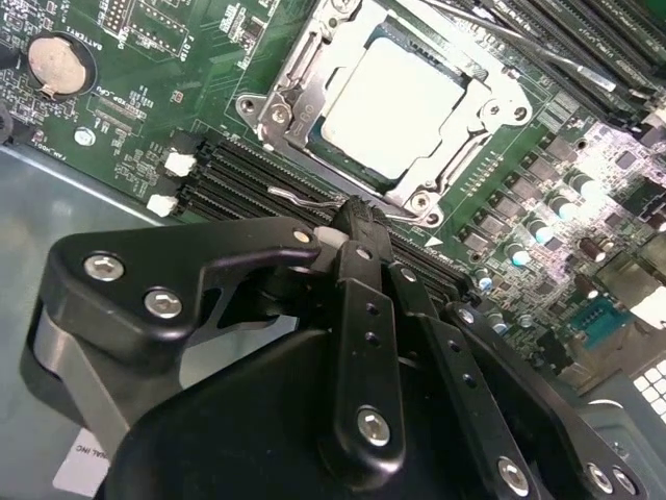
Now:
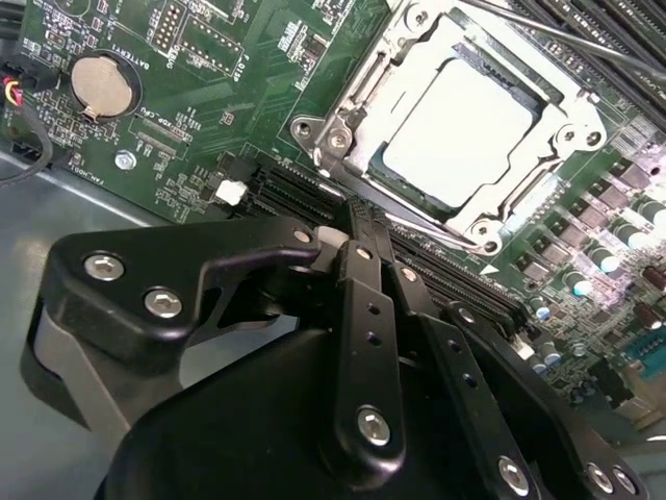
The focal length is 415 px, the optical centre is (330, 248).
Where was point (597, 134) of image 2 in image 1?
[523, 110]
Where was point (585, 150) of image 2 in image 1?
[512, 124]
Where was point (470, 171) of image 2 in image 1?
[404, 144]
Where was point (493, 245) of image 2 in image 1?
[435, 217]
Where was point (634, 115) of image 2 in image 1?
[556, 91]
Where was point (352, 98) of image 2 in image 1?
[288, 75]
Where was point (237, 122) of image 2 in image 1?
[187, 100]
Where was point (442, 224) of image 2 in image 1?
[383, 196]
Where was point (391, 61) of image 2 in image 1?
[323, 40]
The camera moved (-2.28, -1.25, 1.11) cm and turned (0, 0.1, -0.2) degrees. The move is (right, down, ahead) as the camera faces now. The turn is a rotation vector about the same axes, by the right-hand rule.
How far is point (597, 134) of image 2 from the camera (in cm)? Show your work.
Same point in image 1: (523, 110)
Lens distortion: small
Without the rotation = (523, 110) rotated by (0, -0.1, 0.2) degrees = (523, 111)
Disparity in x = 523 − 597 = -74 px
Pixels from centre = 523 − 330 = 193 px
Depth = (focal length × move right − pixels from centre × move ahead) / disparity = (415 × (-2.28) − 193 × 1.11) / (-74) = (-946.2 − 214.23) / (-74) = -1160.43 / (-74) = 15.7 cm
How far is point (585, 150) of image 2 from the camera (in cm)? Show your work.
Same point in image 1: (512, 124)
Lens distortion: small
Without the rotation = (512, 124) rotated by (0, -0.1, 0.2) degrees = (512, 125)
Disparity in x = 512 − 585 = -73 px
Pixels from centre = 512 − 330 = 182 px
Depth = (focal length × move right − pixels from centre × move ahead) / disparity = (415 × (-2.28) − 182 × 1.11) / (-73) = (-946.2 − 202.02) / (-73) = -1148.22 / (-73) = 15.7 cm
